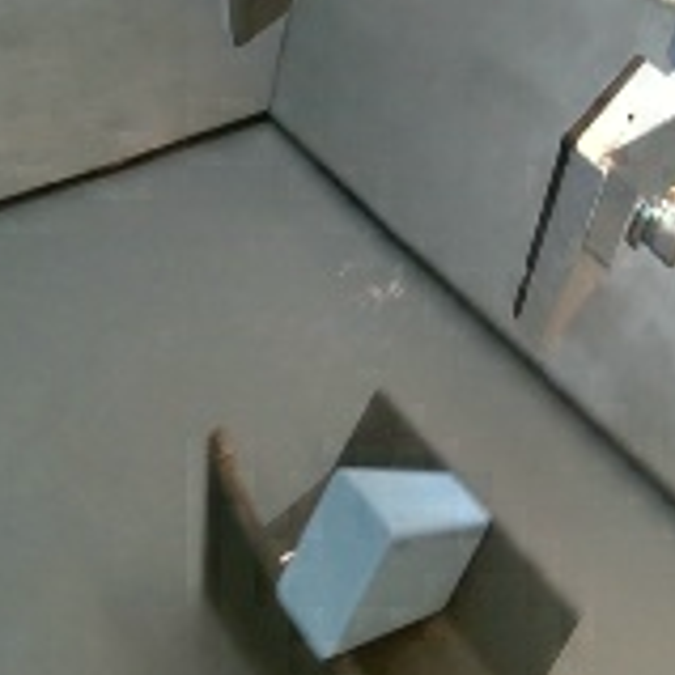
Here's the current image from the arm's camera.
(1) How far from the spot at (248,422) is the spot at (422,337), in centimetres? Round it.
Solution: 13 cm
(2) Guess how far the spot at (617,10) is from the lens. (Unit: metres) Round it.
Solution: 0.44 m
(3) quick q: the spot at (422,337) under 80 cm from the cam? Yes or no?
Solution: yes
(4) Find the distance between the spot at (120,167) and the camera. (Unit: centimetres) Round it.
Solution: 48 cm
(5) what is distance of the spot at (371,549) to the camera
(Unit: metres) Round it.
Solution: 0.21 m
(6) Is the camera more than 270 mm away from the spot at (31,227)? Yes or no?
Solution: yes
